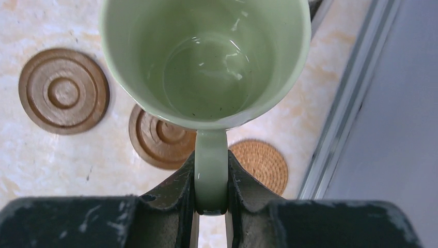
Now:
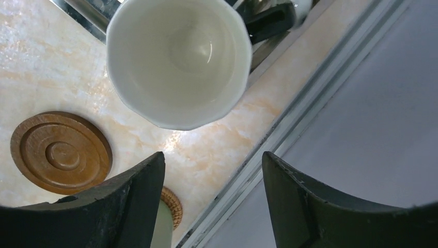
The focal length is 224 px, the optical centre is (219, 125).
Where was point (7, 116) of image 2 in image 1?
[123, 103]
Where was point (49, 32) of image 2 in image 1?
hidden
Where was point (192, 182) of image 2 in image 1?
[291, 132]
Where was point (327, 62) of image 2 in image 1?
out of view
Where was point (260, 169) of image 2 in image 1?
[348, 111]
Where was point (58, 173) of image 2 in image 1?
[168, 148]
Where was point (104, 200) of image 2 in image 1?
on the gripper
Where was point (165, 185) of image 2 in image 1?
[265, 141]
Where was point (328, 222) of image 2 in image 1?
on the gripper
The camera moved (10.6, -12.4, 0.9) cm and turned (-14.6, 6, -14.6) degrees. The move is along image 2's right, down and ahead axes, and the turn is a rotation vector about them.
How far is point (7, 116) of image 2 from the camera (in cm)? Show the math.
Match in image 1: (123, 103)
Lens distortion: small
Without the rotation = (123, 103) rotated by (14.6, -6, 14.6) degrees = (103, 9)
Parallax in y = 9 - 116 = -107 px
Pixels from centre = 9 - 125 = -116 px
Depth = (focal length * move down - pixels from centre * move ahead) / parallax = (224 * (-12.4) - (-116) * 0.9) / (-107) = (-2777.6 - (-104.4)) / (-107) = -2673.2 / (-107) = 25.0 cm
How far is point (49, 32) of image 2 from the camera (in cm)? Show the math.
Match in image 1: hidden, so can't triangulate
Depth ~ 22.0 cm
